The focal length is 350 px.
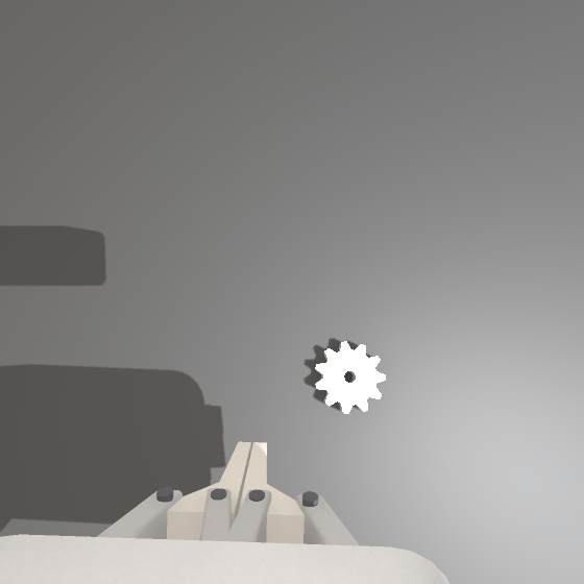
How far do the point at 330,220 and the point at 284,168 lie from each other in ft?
0.142

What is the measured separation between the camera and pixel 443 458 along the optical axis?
17.1cm

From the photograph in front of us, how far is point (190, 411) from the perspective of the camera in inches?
7.07

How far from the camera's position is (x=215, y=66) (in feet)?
0.756

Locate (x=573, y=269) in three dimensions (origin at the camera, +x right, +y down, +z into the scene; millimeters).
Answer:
(153, -12, 192)

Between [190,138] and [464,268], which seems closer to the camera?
[464,268]

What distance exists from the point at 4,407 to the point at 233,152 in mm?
186

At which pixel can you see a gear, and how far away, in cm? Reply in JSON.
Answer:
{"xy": [360, 382], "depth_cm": 17.2}

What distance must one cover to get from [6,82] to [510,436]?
36.5cm

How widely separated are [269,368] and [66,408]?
10.6 centimetres

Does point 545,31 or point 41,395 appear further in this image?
point 545,31

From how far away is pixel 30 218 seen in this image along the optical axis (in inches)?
8.18

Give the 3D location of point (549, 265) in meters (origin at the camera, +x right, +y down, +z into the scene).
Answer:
(0.140, -0.015, 0.193)

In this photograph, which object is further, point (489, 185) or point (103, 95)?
point (103, 95)

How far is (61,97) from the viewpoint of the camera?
8.97 inches

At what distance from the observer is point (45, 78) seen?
0.232 meters

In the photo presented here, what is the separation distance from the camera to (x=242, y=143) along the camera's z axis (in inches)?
8.51

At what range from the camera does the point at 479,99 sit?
0.219 metres
